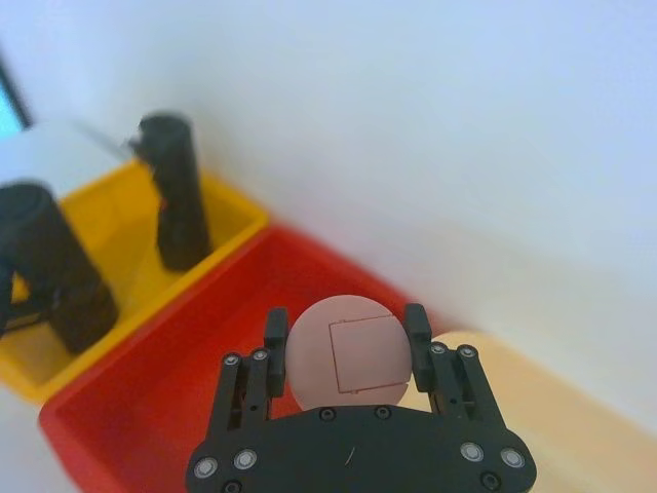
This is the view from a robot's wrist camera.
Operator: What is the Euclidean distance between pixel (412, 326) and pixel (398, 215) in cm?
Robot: 16.6 centimeters
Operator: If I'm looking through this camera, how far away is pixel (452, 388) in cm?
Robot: 13.6 centimeters
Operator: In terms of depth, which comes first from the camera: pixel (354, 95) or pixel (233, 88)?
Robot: pixel (354, 95)
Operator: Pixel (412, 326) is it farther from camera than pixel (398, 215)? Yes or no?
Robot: no
